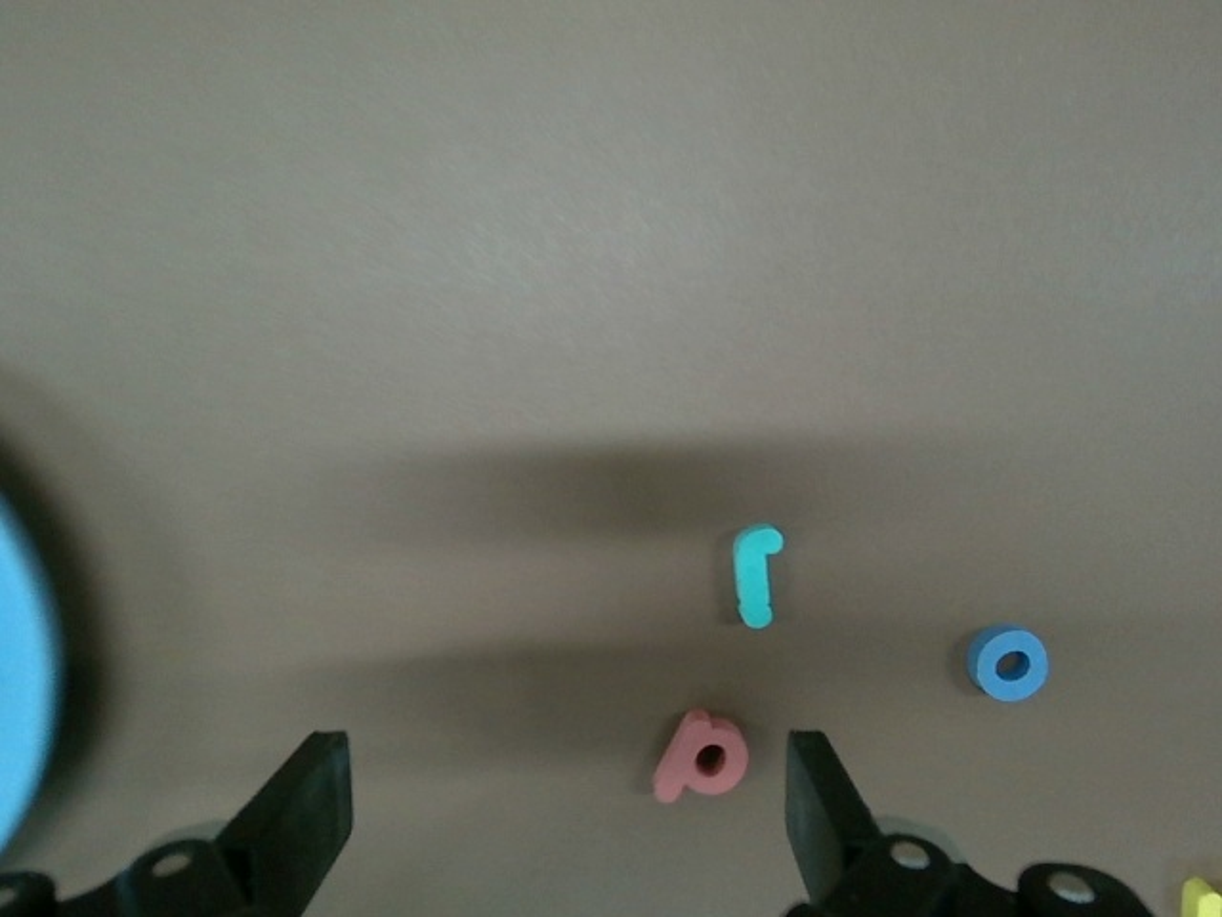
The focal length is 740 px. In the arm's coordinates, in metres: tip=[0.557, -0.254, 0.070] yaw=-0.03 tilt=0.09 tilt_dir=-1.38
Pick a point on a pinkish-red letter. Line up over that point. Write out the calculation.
Pinkish-red letter: pixel (703, 753)
Spot straight below the gripper: (580, 608)
Error right in the picture ≈ 0.041 m
Error up in the picture ≈ -0.054 m
Picture right, in the arm's axes = (cos(yaw), sin(yaw)) = (cos(-0.03), sin(-0.03)) = (1.000, -0.030)
Picture up, in the arm's axes = (-sin(yaw), cos(yaw)) = (0.030, 1.000)
Move = error right × picture right + error up × picture up = 0.041 × (1.000, -0.030) + (-0.054) × (0.030, 1.000) = (0.039, -0.055) m
Target = tip + move = (0.557, -0.254) + (0.039, -0.055) = (0.596, -0.309) m
Length of the move = √(0.039² + (-0.055)²) = 0.067 m
Lined up already (within 0.02 m)? 0.067 ≥ 0.02, so no
